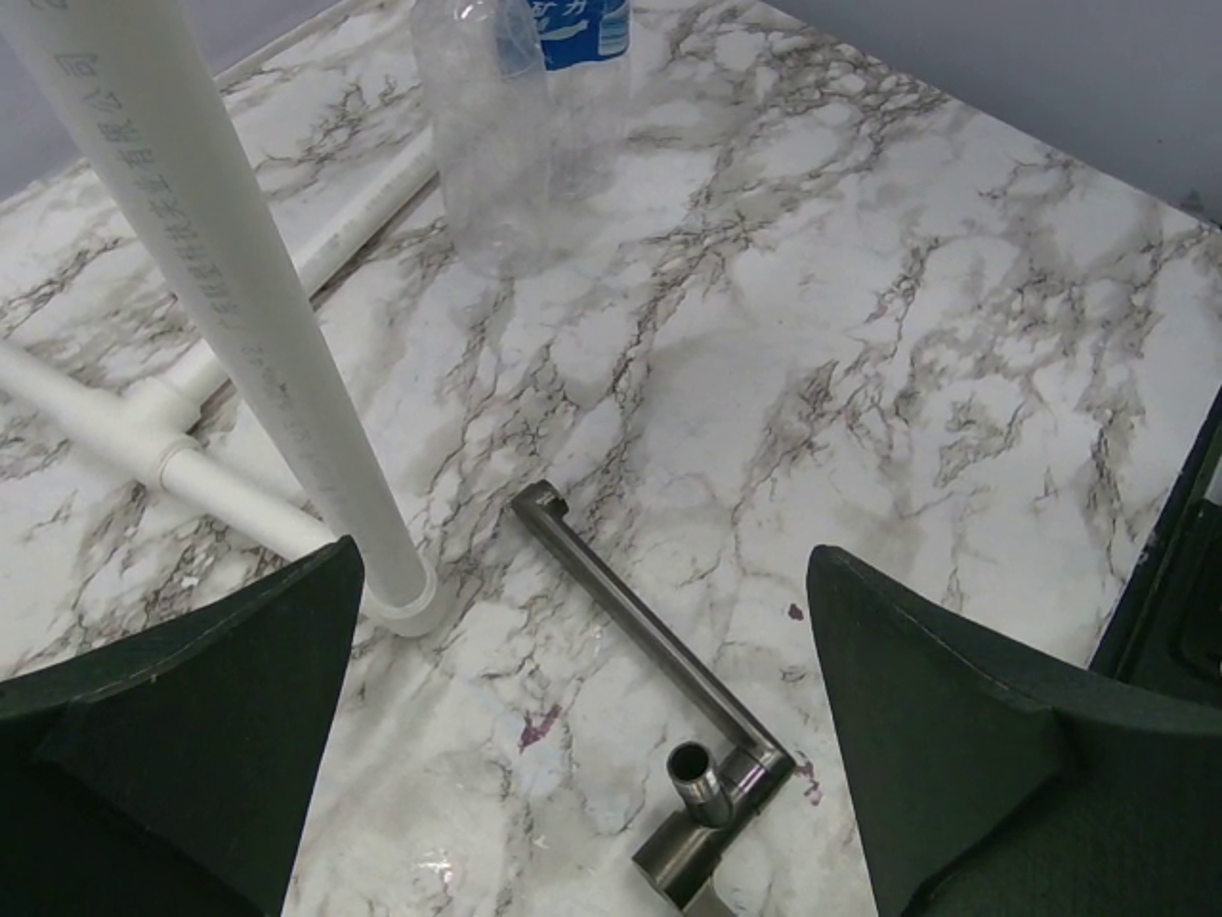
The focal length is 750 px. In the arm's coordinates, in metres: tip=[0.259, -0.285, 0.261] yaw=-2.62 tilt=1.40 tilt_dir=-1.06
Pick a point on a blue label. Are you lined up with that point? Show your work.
Blue label: at (579, 29)
Where the gripper would land if lowered vertically: (576, 760)
Offset right in the picture: about -0.009 m
Offset up in the picture: about 0.375 m
Picture right, in the arm's axes = (cos(yaw), sin(yaw)) = (cos(-2.62), sin(-2.62)) = (-0.867, -0.498)
Picture up, in the arm's axes = (-sin(yaw), cos(yaw)) = (0.498, -0.867)
Move = offset right * picture right + offset up * picture up = -0.009 * (-0.867, -0.498) + 0.375 * (0.498, -0.867) = (0.195, -0.321) m
Target = tip + move = (0.259, -0.285) + (0.195, -0.321) = (0.454, -0.606) m
Length of the move = sqrt(0.195^2 + (-0.321)^2) = 0.376 m
Lined up (within 0.02 m)? 0.376 >= 0.02, so no
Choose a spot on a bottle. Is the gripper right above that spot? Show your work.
Bottle: at (478, 48)
Where the gripper would land if lowered vertically: (576, 760)
Offset right in the picture: about -0.056 m
Offset up in the picture: about 0.295 m
Picture right, in the arm's axes = (cos(yaw), sin(yaw)) = (cos(-2.62), sin(-2.62)) = (-0.867, -0.498)
Picture up, in the arm's axes = (-sin(yaw), cos(yaw)) = (0.498, -0.867)
Move = offset right * picture right + offset up * picture up = -0.056 * (-0.867, -0.498) + 0.295 * (0.498, -0.867) = (0.195, -0.228) m
Target = tip + move = (0.259, -0.285) + (0.195, -0.228) = (0.454, -0.513) m
Length of the move = sqrt(0.195^2 + (-0.228)^2) = 0.300 m
Lined up (within 0.02 m)? 0.300 >= 0.02, so no
